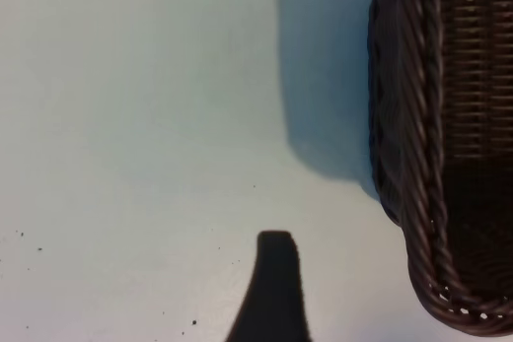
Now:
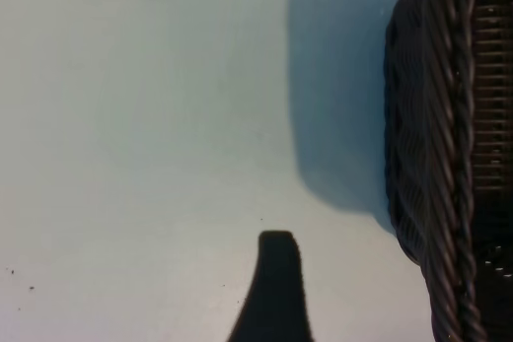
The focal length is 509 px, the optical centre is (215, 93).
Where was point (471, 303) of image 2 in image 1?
[443, 246]
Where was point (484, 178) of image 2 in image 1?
[462, 147]
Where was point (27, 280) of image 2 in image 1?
[34, 242]
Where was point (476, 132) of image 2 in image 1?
[455, 103]
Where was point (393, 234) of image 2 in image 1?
[377, 199]
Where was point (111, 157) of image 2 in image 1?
[113, 127]
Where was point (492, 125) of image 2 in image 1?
[469, 97]
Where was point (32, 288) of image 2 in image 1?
[39, 249]
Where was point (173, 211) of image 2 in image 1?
[171, 178]
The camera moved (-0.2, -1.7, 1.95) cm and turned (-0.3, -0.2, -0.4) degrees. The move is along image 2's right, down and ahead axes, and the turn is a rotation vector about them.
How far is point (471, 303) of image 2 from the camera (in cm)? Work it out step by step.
Match in image 1: (443, 246)
Lens distortion: small
With the camera's turn undone = (443, 246) rotated by (0.3, 0.2, 0.4) degrees = (444, 245)
Parallax in y = 245 − 303 = -58 px
Pixels from centre = 245 − 93 = 152 px
Depth = (focal length × move down − pixels from centre × move ahead) / parallax = (509 × (-1.7) − 152 × 1.95) / (-58) = (-865.3 − 296.4) / (-58) = -1161.7 / (-58) = 20.0 cm
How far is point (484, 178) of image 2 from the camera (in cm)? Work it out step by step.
Match in image 1: (462, 147)
Lens distortion: small
With the camera's turn undone = (462, 147) rotated by (0.3, 0.2, 0.4) degrees = (464, 146)
Parallax in y = 146 − 178 = -32 px
Pixels from centre = 146 − 93 = 53 px
Depth = (focal length × move down − pixels from centre × move ahead) / parallax = (509 × (-1.7) − 53 × 1.95) / (-32) = (-865.3 − 103.35) / (-32) = -968.65 / (-32) = 30.3 cm
